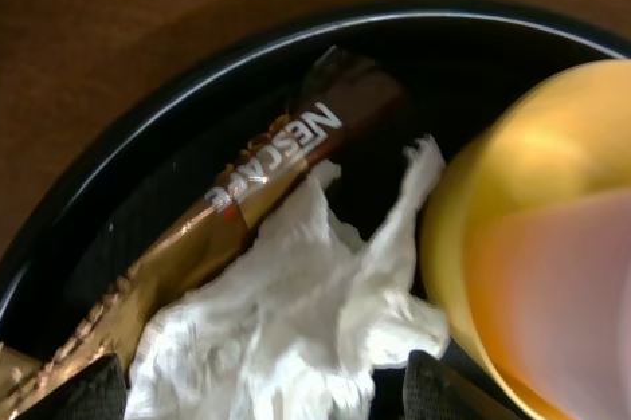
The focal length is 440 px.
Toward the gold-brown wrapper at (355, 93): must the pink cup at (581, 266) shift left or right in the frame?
left
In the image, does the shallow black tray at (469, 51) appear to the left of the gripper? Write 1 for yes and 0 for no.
0
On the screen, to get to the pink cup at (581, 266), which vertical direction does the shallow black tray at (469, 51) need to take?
down
